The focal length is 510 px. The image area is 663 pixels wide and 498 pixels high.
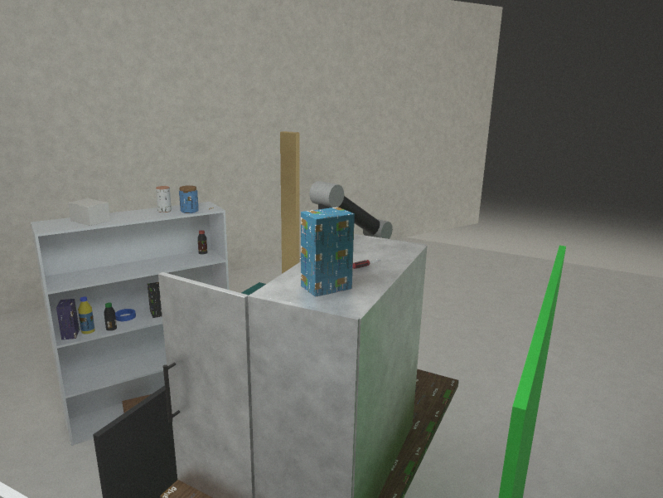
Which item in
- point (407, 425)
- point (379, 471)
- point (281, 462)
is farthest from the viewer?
point (407, 425)

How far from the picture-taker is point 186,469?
1.36 meters

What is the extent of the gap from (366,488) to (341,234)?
2.053 feet

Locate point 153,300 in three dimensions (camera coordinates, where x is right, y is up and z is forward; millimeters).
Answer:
(-899, -258, 2594)

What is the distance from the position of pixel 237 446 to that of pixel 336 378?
1.182 feet

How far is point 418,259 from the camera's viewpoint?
1378 mm

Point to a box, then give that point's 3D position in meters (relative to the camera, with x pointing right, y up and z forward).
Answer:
(326, 251), at (-0.010, -0.004, 1.075)

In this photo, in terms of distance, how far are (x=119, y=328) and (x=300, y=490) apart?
5.389 ft

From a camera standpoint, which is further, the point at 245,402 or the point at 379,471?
the point at 379,471

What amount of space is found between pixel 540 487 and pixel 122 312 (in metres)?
2.18

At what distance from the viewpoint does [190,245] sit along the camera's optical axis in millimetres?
2779

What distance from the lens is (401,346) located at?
1343mm

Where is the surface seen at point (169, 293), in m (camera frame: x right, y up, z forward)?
(-0.380, -0.104, 1.203)

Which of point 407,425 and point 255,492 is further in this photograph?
point 407,425

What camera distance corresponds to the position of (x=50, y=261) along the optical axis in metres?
2.42

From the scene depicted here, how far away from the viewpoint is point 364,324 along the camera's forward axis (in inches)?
40.26

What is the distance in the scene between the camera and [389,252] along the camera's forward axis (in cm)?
138.1

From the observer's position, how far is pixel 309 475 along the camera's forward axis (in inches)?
45.89
